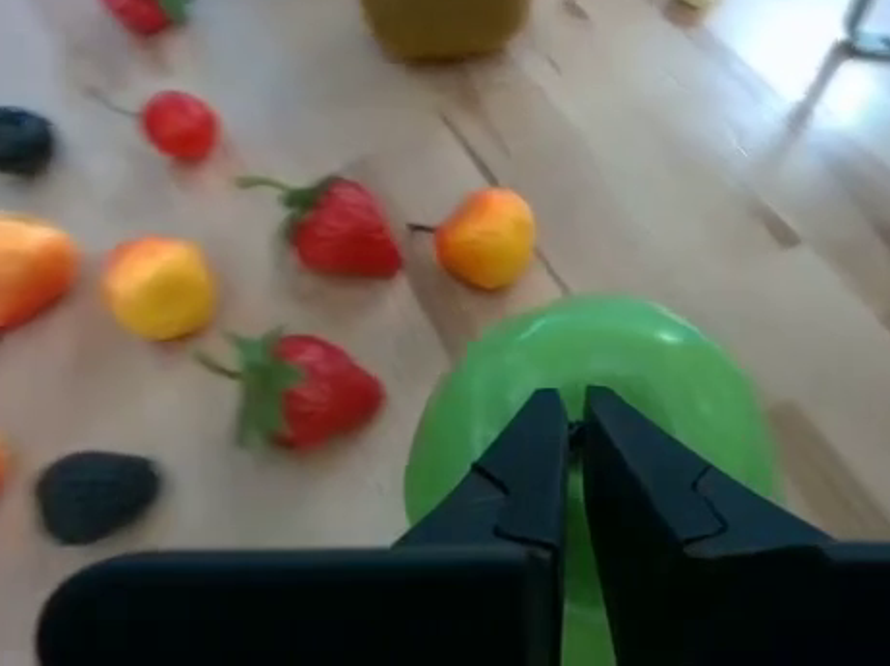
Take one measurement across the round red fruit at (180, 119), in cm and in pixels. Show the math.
Actual size ≈ 2.2 cm
Edge pixels: (169, 154), (189, 96)
Size in pixels = √((189 − 169)² + (154 − 96)²) = 61 px
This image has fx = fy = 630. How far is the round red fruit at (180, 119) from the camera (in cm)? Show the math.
Distance = focal length × actual size ÷ size in pixels = 630 × 2.2 ÷ 61 = 22.7 cm
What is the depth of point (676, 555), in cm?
6.0
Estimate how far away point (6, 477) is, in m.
0.174
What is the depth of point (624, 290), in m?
0.212
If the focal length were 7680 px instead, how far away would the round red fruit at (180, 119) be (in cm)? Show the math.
Distance = focal length × actual size ÷ size in pixels = 7680 × 2.2 ÷ 61 = 277.0 cm
